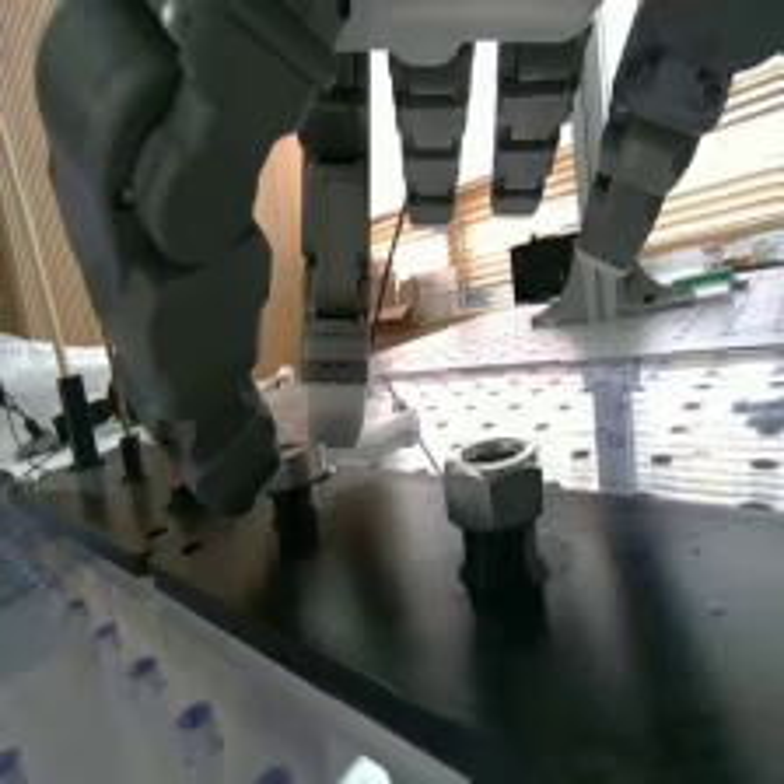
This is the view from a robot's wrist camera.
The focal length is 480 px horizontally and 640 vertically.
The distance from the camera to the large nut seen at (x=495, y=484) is 8.6 cm.
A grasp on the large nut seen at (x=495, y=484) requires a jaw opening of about 1.8 cm.
